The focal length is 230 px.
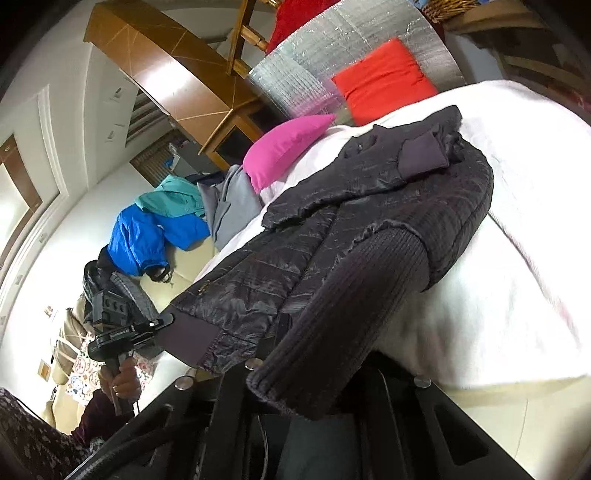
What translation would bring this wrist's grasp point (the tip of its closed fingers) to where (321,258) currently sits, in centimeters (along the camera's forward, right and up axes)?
(17.3, 2.7, 4.0)

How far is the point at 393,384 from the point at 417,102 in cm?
92.4

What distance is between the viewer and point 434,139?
0.232 m

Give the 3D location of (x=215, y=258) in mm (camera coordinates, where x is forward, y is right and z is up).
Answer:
(892, -344, 8)

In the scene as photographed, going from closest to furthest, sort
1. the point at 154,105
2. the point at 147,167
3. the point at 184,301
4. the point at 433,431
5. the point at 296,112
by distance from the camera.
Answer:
the point at 433,431, the point at 184,301, the point at 296,112, the point at 154,105, the point at 147,167

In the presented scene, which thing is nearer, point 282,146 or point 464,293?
point 464,293

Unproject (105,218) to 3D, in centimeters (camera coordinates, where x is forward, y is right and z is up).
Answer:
(284.1, -338.3, 73.5)

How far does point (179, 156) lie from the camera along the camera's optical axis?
151.97 inches

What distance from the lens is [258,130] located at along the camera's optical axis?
1.068 meters

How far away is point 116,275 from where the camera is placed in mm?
758

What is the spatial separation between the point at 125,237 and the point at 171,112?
2.897ft

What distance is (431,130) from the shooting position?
0.247 m

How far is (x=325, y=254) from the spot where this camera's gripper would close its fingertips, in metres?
0.181

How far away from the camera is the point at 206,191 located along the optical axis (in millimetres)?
1002

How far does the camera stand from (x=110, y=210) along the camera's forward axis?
2.937 meters

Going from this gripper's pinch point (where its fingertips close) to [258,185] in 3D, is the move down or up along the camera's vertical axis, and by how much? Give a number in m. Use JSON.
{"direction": "up", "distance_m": 0.306}

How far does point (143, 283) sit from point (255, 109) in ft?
3.482

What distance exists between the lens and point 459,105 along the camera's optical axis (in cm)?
35.9

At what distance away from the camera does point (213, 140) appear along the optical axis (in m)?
1.148

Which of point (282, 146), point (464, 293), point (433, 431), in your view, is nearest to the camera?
point (433, 431)

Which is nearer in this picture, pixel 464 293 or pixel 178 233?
pixel 464 293

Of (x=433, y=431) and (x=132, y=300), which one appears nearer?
(x=433, y=431)

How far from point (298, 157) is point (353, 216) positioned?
59.7 cm

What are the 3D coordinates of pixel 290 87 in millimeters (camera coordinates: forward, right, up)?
(955, -51, 917)

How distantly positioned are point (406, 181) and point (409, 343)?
0.664ft

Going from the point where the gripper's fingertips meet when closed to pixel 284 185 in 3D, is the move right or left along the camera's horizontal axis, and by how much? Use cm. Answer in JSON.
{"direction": "left", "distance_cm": 6.0}

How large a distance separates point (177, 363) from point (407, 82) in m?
1.273
